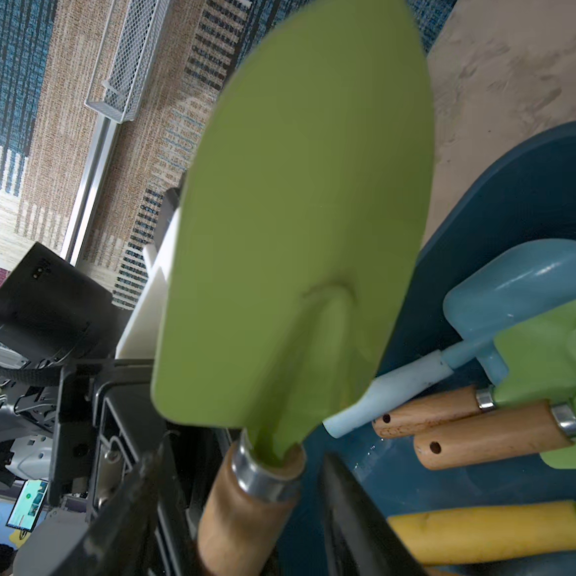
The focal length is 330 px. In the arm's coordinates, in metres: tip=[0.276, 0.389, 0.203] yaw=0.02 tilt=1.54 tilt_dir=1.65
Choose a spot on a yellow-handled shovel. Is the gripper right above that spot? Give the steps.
Yellow-handled shovel: pixel (490, 533)
Going straight down, the gripper lands at: (284, 480)
Offset right in the image ~ -0.039 m (measured parallel to the ground, though from here the point appears right of the landing spot)
Offset up in the image ~ 0.033 m (measured parallel to the ground, though from here the point appears below the landing spot)
Image right, in the arm's axes = (cos(yaw), sin(yaw)) = (cos(0.02), sin(0.02)) = (1.000, 0.020)
Image up, in the arm's axes = (-sin(yaw), cos(yaw)) = (-0.020, 1.000)
Move = offset right * image right + offset up * image up = -0.039 * (1.000, 0.020) + 0.033 * (-0.020, 1.000) = (-0.040, 0.032) m
New position = tip + move = (0.276, 0.389) + (-0.040, 0.032) = (0.236, 0.421) m
Distance to move = sqrt((-0.040)**2 + 0.032**2) = 0.051 m
Lined up (within 0.02 m)? 0.051 >= 0.02, so no
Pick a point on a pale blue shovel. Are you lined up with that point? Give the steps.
Pale blue shovel: pixel (531, 290)
Going straight down, the gripper lands at: (284, 480)
Offset right in the image ~ 0.060 m
Offset up in the image ~ 0.112 m
Image right, in the arm's axes = (cos(yaw), sin(yaw)) = (cos(0.02), sin(0.02)) = (1.000, 0.020)
Image up, in the arm's axes = (-sin(yaw), cos(yaw)) = (-0.020, 1.000)
Move = offset right * image right + offset up * image up = 0.060 * (1.000, 0.020) + 0.112 * (-0.020, 1.000) = (0.058, 0.113) m
New position = tip + move = (0.276, 0.389) + (0.058, 0.113) = (0.334, 0.502) m
Distance to move = sqrt(0.058**2 + 0.113**2) = 0.127 m
Lined up (within 0.02 m)? 0.127 >= 0.02, so no
